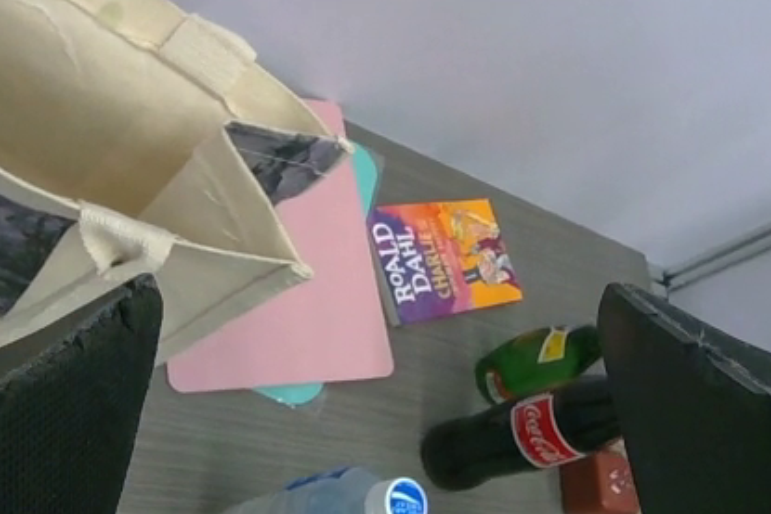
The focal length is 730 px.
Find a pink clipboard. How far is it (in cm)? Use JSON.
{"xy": [320, 333], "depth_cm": 66.8}
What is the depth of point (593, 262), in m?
1.00
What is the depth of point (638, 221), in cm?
102.0
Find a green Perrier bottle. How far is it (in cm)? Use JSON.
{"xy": [539, 360], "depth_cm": 70.4}
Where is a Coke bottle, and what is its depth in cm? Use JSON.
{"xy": [552, 427], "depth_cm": 57.2}
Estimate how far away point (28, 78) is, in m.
0.37
